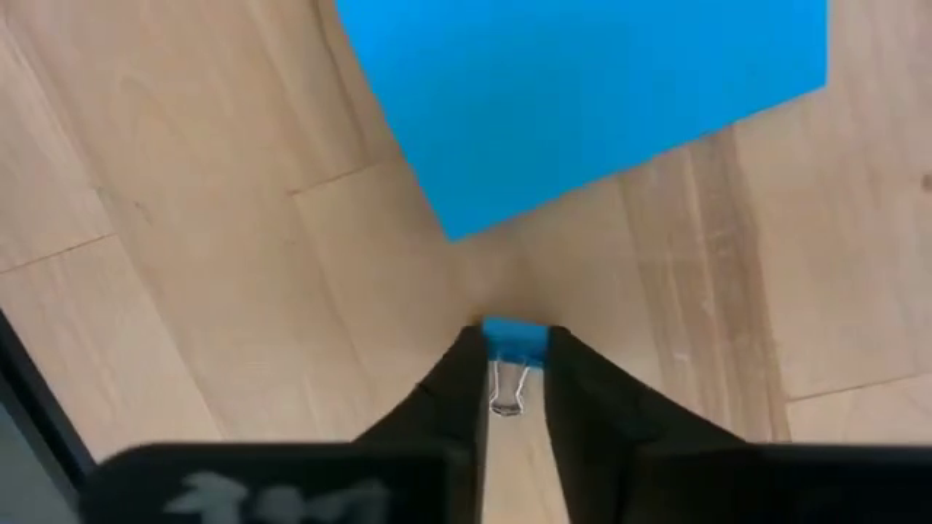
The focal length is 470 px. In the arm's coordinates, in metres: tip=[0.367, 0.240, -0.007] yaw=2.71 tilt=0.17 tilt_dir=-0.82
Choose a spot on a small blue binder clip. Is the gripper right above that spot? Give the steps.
Small blue binder clip: pixel (511, 339)
Going straight down, the gripper lands at: (513, 344)
Error right in the picture ≈ 0.000 m
Error up in the picture ≈ 0.004 m
Picture right, in the arm's axes = (cos(yaw), sin(yaw)) = (cos(2.71), sin(2.71)) = (-0.908, 0.418)
Picture up, in the arm's axes = (-sin(yaw), cos(yaw)) = (-0.418, -0.908)
Move = error right × picture right + error up × picture up = 0.000 × (-0.908, 0.418) + 0.004 × (-0.418, -0.908) = (-0.002, -0.004) m
New position = tip + move = (0.367, 0.240) + (-0.002, -0.004) = (0.365, 0.236) m
Length of the move = √((-0.002)² + (-0.004)²) = 0.004 m
Lined up (within 0.02 m)? 0.004 < 0.02, so yes
